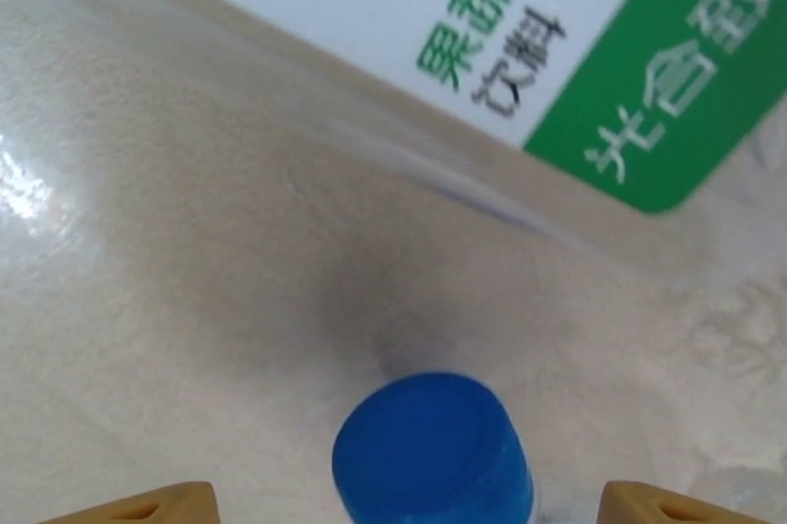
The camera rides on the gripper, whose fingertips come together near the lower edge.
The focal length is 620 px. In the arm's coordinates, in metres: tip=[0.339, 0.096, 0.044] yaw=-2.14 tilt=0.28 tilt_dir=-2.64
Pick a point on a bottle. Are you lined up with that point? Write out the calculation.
Bottle: pixel (436, 444)
Spot straight below the gripper: (408, 510)
Gap right in the image ≈ 0.006 m
Gap up in the image ≈ 0.007 m
Image right, in the arm's axes = (cos(yaw), sin(yaw)) = (cos(-2.14), sin(-2.14)) = (-0.539, -0.842)
Image up, in the arm's axes = (-sin(yaw), cos(yaw)) = (0.842, -0.539)
Move = gap right × image right + gap up × image up = 0.006 × (-0.539, -0.842) + 0.007 × (0.842, -0.539) = (0.003, -0.009) m
New position = tip + move = (0.339, 0.096) + (0.003, -0.009) = (0.342, 0.087) m
Distance to move = √(0.003² + (-0.009)²) = 0.009 m
Lined up (within 0.02 m)? 0.009 < 0.02, so yes
